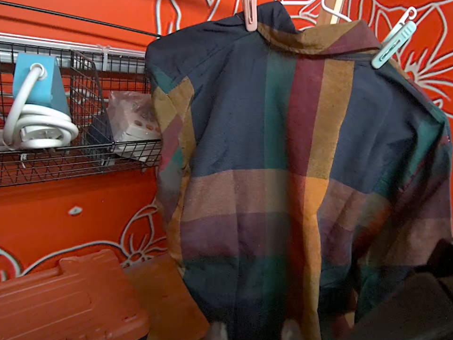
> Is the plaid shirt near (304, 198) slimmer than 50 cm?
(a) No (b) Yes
b
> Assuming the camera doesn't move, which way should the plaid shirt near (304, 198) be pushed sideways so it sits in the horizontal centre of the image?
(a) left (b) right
a
